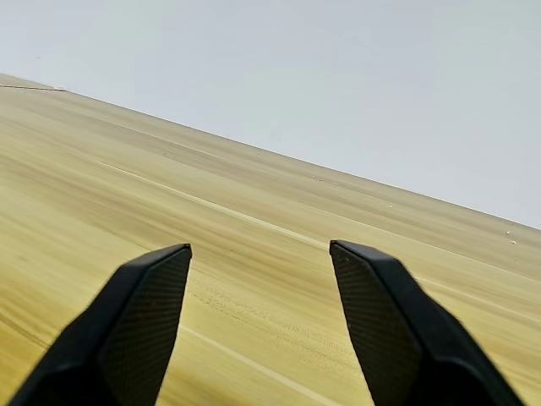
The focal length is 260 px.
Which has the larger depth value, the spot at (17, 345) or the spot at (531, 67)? spot at (531, 67)
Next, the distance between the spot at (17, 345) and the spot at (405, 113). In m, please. 0.583
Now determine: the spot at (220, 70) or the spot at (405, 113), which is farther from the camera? spot at (220, 70)
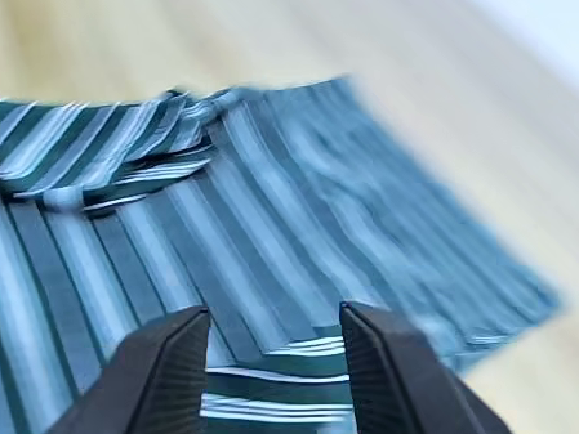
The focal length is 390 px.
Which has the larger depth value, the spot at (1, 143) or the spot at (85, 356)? spot at (1, 143)
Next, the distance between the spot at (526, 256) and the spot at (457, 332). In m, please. 0.107
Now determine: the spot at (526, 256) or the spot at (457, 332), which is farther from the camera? spot at (526, 256)
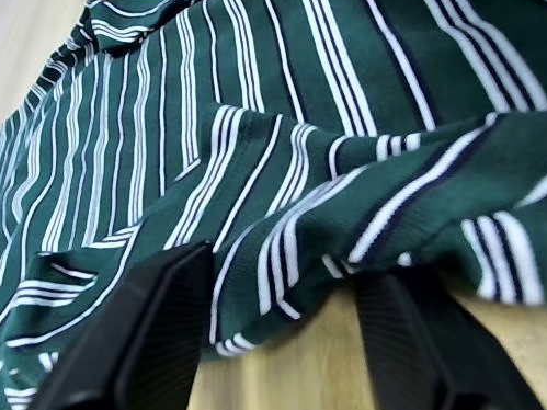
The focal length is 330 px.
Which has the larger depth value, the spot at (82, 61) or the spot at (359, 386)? spot at (82, 61)
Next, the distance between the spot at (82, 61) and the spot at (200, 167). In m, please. 0.205
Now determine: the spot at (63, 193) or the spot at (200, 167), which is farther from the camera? spot at (63, 193)
